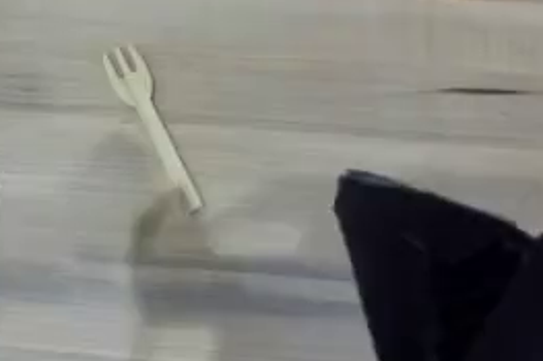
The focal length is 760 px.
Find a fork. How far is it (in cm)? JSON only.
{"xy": [122, 62], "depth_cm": 47.2}
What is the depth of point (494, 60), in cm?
46.3
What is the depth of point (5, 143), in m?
0.473
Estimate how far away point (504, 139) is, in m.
0.458
